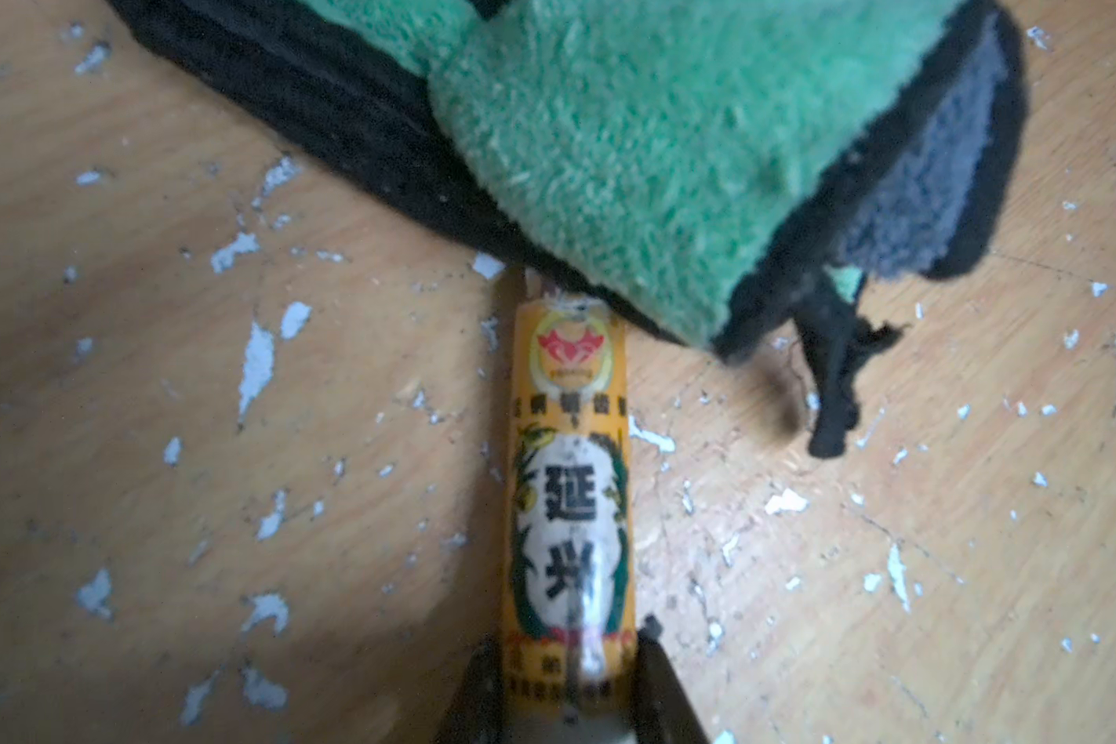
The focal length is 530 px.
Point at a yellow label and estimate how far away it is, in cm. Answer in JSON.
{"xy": [568, 556], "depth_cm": 8.0}
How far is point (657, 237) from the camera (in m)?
0.070
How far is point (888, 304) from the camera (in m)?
0.130
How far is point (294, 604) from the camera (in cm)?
9.1
